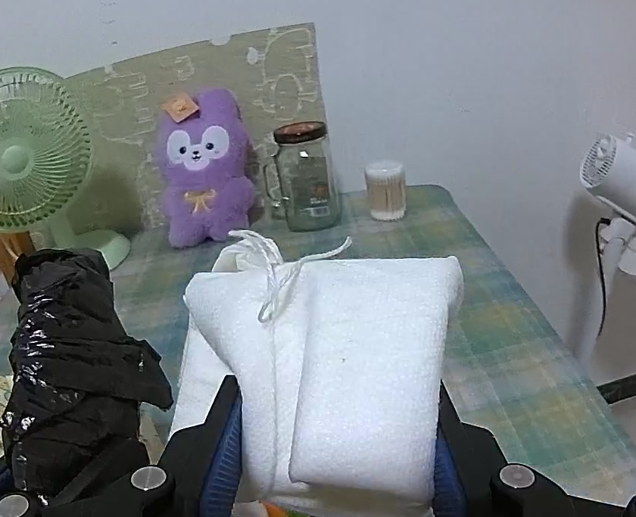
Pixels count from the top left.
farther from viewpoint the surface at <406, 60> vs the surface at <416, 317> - the surface at <406, 60>
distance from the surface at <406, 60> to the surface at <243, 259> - 61.4 cm
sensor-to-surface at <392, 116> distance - 69.5 cm
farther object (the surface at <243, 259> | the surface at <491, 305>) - the surface at <491, 305>
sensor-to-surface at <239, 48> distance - 63.4 cm
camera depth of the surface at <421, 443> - 8.6 cm
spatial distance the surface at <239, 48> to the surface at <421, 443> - 66.3 cm
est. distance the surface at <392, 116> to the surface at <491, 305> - 37.6 cm
